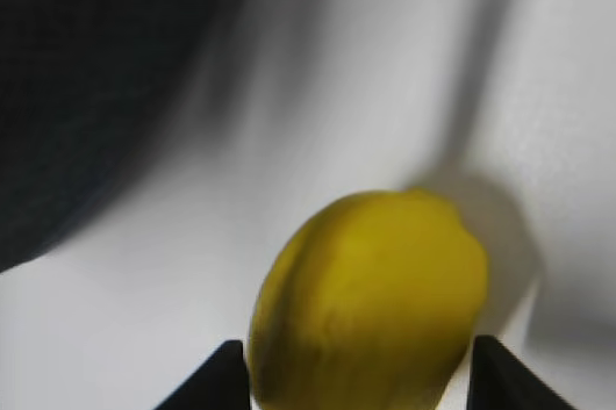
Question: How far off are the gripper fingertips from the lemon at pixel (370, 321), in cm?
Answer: Around 2.0 cm to the lemon at pixel (370, 321).

